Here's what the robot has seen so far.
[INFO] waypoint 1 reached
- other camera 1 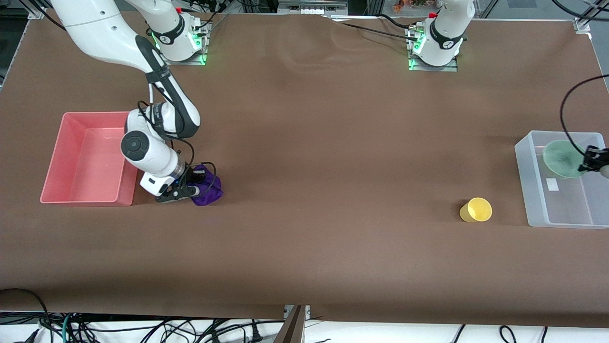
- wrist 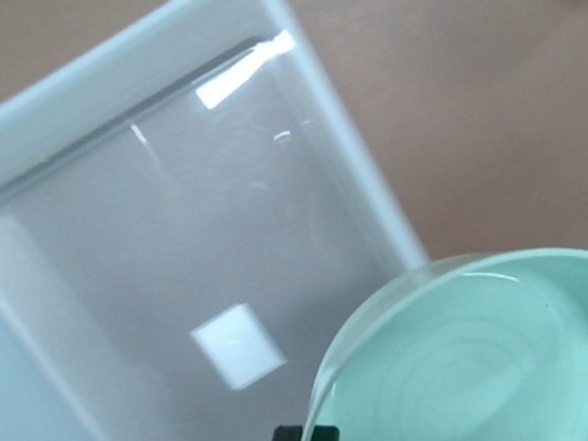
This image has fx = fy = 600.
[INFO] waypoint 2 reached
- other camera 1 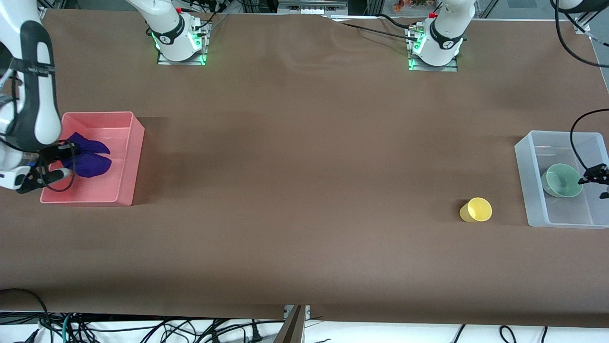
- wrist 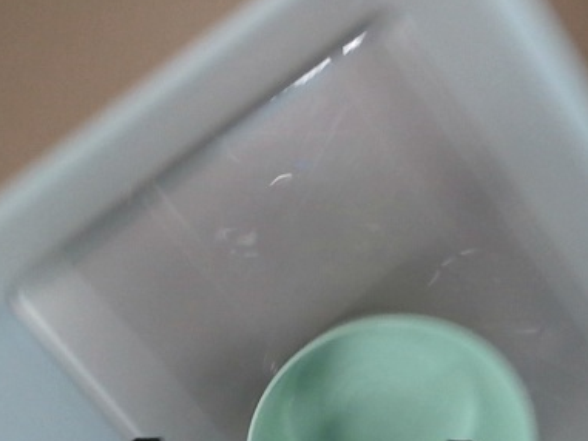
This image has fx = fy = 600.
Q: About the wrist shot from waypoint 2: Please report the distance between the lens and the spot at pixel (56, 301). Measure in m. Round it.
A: 0.29 m
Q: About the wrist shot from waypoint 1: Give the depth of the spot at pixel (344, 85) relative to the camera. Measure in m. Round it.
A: 0.33 m
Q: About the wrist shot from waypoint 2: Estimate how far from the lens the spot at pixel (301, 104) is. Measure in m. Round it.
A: 0.27 m
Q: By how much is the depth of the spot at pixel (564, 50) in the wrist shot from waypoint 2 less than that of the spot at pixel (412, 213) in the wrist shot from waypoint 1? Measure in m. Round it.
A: 0.08 m
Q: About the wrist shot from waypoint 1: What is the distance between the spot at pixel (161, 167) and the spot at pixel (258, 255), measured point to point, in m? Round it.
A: 0.07 m
